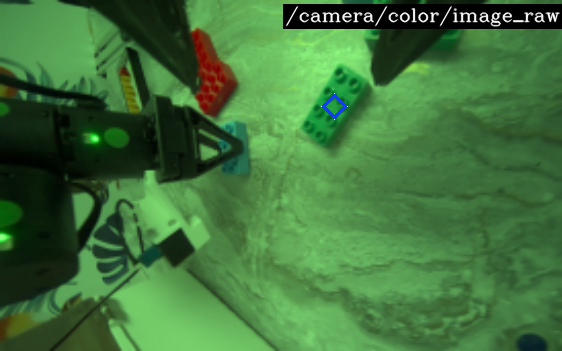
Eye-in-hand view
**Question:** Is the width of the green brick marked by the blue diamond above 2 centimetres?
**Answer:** yes

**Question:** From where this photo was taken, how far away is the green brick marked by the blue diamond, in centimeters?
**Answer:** 17.9 centimetres

